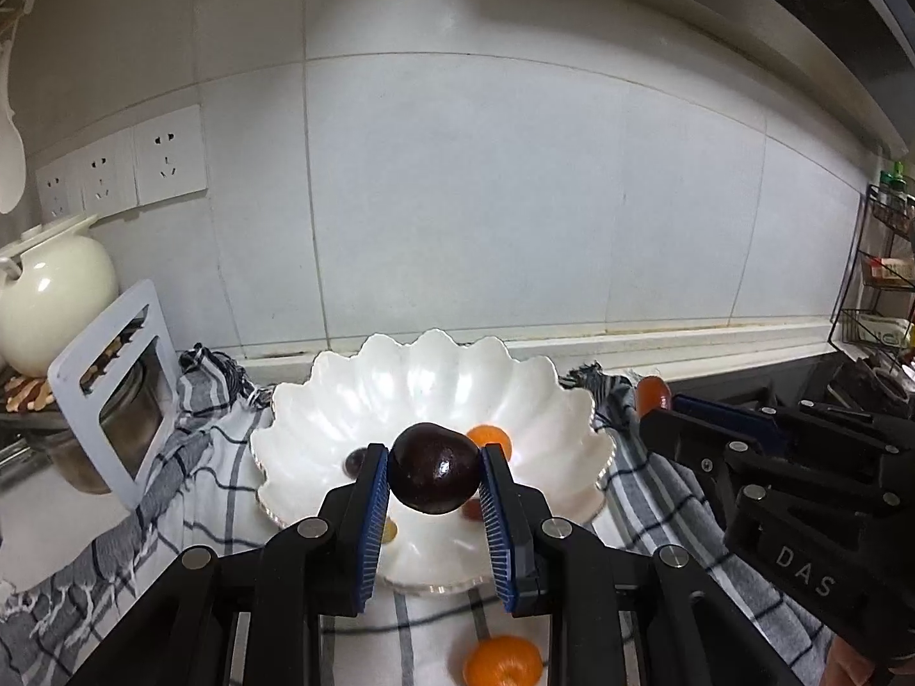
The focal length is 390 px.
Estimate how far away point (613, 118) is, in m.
0.328
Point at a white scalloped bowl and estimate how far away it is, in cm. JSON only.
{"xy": [358, 400], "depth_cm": 37.7}
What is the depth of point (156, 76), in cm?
24.0
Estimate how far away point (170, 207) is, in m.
0.317
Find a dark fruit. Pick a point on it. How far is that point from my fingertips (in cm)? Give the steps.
Where the fingertips would meet: pixel (432, 456), depth ≈ 13.1 cm
Dark fruit: pixel (436, 466), depth ≈ 10.8 cm
Ahead = object depth − fingertip depth = 10.8 − 13.1 = -2.3 cm
Right of the fingertips ≈ 0.1 cm
Down from the fingertips ≈ -0.3 cm
Straight-line distance = √(ahead² + right² + down²) = √((-2.3)² + 0.1² + (-0.3)²) = 2.3 cm
